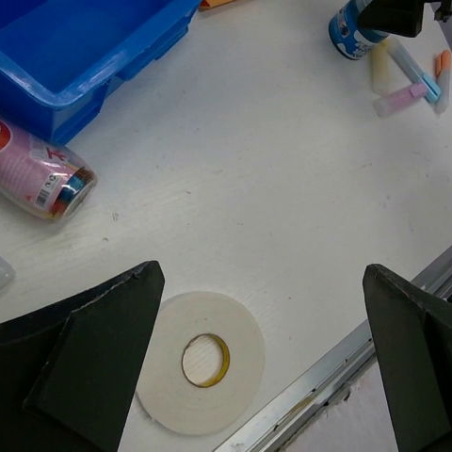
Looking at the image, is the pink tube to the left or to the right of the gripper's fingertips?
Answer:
left
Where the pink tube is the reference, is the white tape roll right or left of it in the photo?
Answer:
right
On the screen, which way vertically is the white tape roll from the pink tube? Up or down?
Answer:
down
